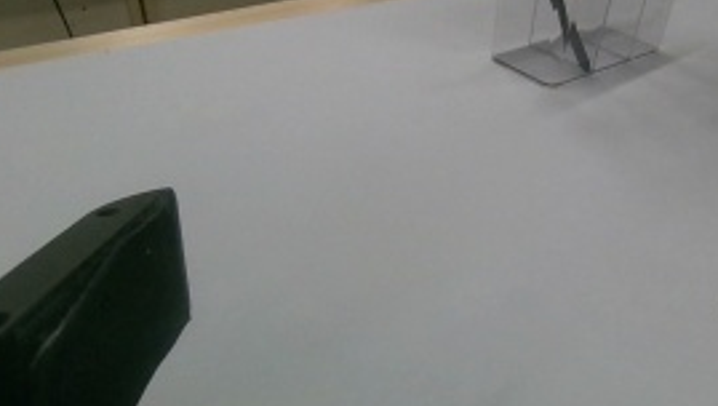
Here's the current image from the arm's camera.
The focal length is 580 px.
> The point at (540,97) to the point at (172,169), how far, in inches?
8.7 inches
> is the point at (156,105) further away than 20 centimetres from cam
yes
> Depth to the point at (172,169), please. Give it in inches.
11.5 inches
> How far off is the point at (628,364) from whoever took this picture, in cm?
19.7 centimetres
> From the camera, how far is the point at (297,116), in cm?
33.4 centimetres
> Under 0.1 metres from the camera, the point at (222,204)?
no
